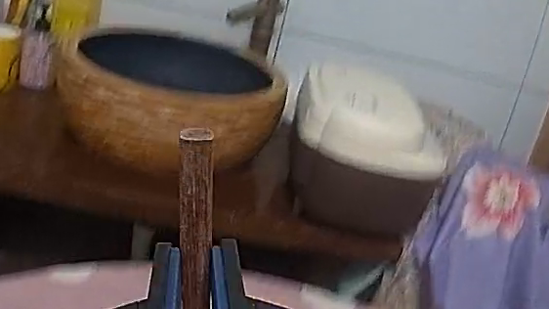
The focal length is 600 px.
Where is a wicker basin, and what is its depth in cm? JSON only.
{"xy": [132, 88], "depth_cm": 85.6}
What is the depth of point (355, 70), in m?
1.021
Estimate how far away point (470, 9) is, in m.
1.222
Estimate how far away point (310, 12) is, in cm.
124.0
